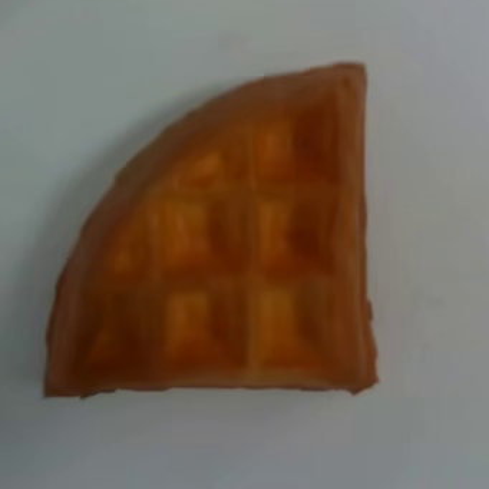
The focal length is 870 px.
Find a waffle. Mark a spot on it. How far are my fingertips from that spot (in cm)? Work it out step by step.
Where the fingertips would meet: at (158, 361), depth ≈ 12.4 cm
Waffle: at (214, 273), depth ≈ 20.6 cm
Ahead = object depth - fingertip depth = 20.6 - 12.4 = 8.2 cm
Right of the fingertips ≈ 1.6 cm
Down from the fingertips ≈ -0.1 cm
Total distance = √(ahead² + right² + down²) = √(8.2² + 1.6² + (-0.1)²) = 8.4 cm
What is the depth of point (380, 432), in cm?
22.9
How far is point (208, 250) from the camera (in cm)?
20.5
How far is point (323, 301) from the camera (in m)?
0.205
